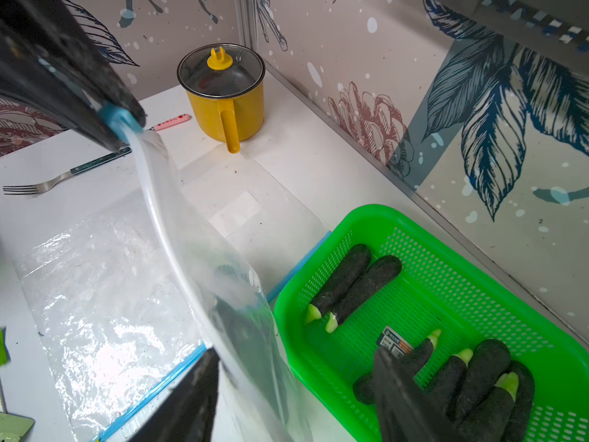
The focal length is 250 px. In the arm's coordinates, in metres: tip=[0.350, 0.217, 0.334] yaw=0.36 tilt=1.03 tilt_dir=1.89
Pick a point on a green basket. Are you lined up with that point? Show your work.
Green basket: pixel (442, 293)
Where the gripper would land if it went straight down: (283, 378)
Offset right in the image ≈ 0.253 m
Offset up in the image ≈ 0.112 m
Image right, in the arm's axes = (cos(yaw), sin(yaw)) = (cos(0.36), sin(0.36)) = (0.936, 0.352)
Image up, in the arm's axes = (-sin(yaw), cos(yaw)) = (-0.352, 0.936)
Move = offset right × image right + offset up × image up = 0.253 × (0.936, 0.352) + 0.112 × (-0.352, 0.936) = (0.197, 0.194) m
New position = tip + move = (0.350, 0.217) + (0.197, 0.194) = (0.547, 0.411) m
Distance to move = √(0.197² + 0.194²) = 0.276 m
Lined up (within 0.02 m)? 0.276 ≥ 0.02, so no
